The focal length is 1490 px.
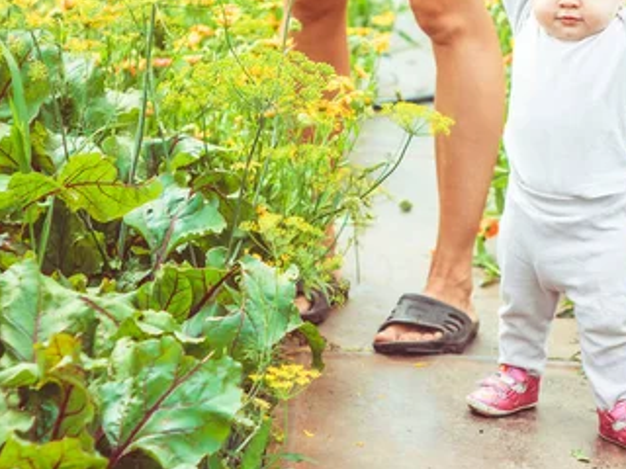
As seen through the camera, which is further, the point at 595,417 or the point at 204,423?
the point at 595,417

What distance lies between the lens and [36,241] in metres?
2.85

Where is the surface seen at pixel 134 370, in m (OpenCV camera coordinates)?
(-0.26, 0.20, 2.24)

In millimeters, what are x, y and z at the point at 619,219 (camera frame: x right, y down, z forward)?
(609, -29, 2930)

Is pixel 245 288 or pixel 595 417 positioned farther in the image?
pixel 595 417

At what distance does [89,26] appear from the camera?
309 cm

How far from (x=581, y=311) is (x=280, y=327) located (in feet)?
2.42

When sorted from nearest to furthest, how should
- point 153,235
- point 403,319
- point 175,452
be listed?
point 175,452, point 153,235, point 403,319

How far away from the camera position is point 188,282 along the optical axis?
2623mm

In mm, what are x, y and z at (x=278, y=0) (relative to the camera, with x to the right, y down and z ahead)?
(-100, -677, 4298)

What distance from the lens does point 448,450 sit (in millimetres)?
2949

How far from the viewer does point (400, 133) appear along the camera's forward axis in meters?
5.01

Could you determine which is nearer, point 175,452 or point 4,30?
point 175,452

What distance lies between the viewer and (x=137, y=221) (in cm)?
276

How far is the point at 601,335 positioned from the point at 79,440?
1295mm

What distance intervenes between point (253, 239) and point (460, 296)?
82 cm

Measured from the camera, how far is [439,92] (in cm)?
340

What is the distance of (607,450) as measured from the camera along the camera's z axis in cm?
298

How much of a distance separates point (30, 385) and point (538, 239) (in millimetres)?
1180

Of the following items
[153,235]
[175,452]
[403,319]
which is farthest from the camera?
[403,319]

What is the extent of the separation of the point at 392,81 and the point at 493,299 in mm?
1864

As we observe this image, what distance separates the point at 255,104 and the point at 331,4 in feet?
2.88

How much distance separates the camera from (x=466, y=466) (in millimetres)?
2880
